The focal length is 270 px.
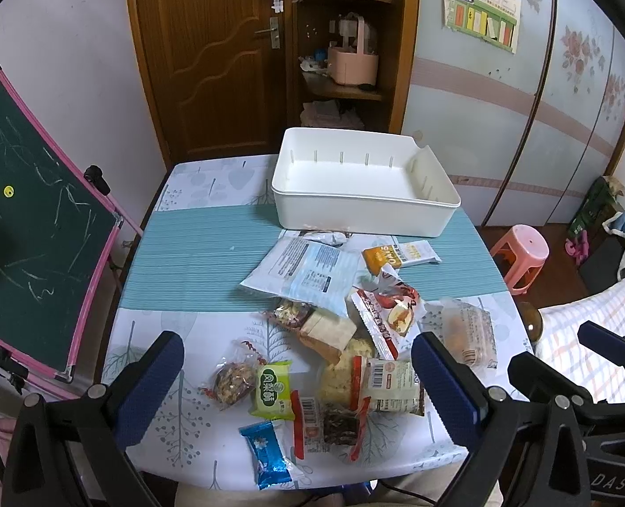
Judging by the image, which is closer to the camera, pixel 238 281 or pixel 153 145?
pixel 238 281

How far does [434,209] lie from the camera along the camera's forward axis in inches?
15.79

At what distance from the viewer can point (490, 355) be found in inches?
10.66

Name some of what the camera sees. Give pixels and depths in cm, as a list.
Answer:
- empty white rectangular plastic bin [363, 211]: 41.5 cm
- teal striped runner [199, 258]: 41.6 cm

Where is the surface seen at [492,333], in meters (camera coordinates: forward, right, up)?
(0.296, 0.244, -0.105)

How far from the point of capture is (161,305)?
0.354 metres

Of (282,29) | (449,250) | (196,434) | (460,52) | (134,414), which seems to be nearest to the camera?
(134,414)

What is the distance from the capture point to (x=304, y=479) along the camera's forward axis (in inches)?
8.52

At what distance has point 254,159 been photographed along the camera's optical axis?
619 mm

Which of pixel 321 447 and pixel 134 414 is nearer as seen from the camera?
pixel 134 414

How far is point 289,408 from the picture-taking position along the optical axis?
0.266m

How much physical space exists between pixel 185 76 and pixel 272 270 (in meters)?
1.503

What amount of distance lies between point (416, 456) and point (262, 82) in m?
1.661

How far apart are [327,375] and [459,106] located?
3.733 ft

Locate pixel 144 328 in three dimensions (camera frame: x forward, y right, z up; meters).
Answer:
(0.327, -0.241, -0.109)

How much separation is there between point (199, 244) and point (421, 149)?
1.656 ft

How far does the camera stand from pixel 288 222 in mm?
443

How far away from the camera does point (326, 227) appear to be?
17.65 inches
